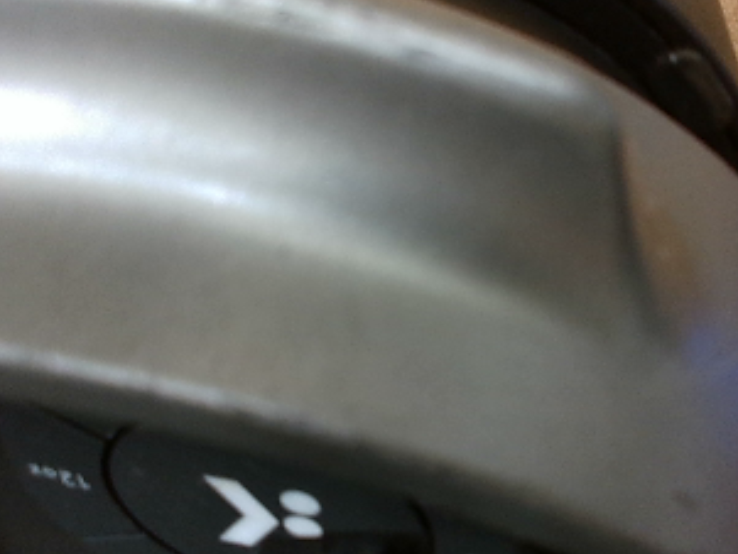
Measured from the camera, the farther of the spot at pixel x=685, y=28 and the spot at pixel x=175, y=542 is the spot at pixel x=175, y=542.
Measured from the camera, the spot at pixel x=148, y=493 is 9.1 centimeters away.
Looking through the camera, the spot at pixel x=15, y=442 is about 9.0 centimeters away.
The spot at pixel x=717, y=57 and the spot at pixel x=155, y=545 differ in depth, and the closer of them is the spot at pixel x=717, y=57.
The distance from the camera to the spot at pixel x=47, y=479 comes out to 9.4 centimeters.
